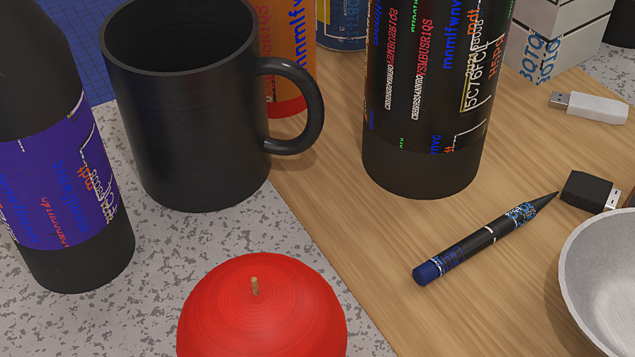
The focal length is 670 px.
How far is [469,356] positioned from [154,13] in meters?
0.260

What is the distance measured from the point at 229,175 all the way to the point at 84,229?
89mm

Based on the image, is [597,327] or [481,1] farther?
[597,327]

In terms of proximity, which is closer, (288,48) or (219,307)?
(219,307)

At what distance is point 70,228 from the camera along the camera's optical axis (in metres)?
0.333

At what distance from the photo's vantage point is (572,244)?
34.9cm

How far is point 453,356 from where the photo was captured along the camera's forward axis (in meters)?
0.338

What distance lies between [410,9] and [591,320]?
7.18 inches

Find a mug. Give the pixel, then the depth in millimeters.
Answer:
[202,110], 350 millimeters

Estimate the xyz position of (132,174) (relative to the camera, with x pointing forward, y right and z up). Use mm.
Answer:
(431, -119, 3)

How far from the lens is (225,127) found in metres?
0.365

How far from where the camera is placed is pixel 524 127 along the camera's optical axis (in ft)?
1.491

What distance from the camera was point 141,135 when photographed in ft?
1.213

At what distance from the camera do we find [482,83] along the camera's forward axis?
35.4cm

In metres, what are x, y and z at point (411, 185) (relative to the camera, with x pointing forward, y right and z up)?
(0.403, 0.056, -0.004)

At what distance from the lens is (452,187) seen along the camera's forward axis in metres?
0.407

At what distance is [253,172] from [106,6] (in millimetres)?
1633

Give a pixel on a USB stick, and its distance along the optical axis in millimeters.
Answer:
(591, 107), 453 millimeters

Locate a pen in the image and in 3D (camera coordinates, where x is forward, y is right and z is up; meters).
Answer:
(478,240), at (0.375, 0.090, -0.035)

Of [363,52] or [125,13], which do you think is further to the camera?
[363,52]

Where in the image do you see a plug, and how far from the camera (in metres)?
(589, 193), 0.398 metres
